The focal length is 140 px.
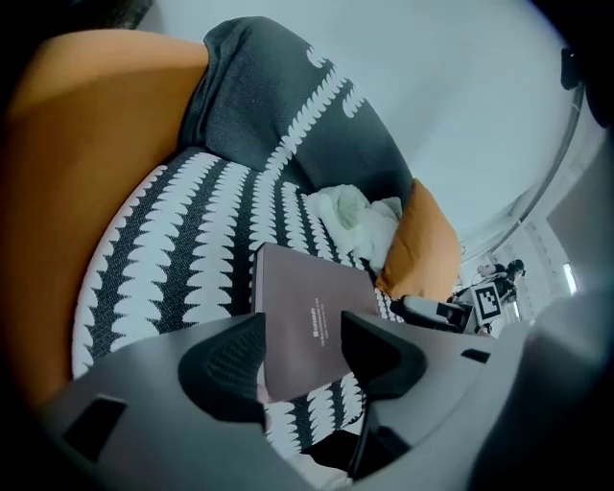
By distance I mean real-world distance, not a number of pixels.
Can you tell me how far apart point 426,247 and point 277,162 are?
0.48 meters

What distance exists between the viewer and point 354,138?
1.038 feet

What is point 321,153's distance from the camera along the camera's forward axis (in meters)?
0.32

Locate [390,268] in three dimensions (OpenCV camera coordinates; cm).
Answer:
(24.5, 7.3, 38.3)

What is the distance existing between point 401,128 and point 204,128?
0.56 m

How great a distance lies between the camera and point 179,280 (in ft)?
0.39

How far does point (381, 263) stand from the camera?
40.5 centimetres

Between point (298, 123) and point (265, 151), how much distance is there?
95 millimetres

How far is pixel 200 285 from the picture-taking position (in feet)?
0.43

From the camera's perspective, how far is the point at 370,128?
309mm

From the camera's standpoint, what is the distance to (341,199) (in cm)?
39.1

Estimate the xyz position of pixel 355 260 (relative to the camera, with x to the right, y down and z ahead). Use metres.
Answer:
(0.130, 0.044, 0.371)

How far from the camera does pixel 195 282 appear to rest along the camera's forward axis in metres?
0.13

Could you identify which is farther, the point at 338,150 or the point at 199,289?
the point at 338,150

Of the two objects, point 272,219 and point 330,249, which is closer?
point 272,219

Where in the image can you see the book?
(305, 312)

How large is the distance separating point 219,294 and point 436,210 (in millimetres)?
612

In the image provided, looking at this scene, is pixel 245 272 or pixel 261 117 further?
pixel 261 117
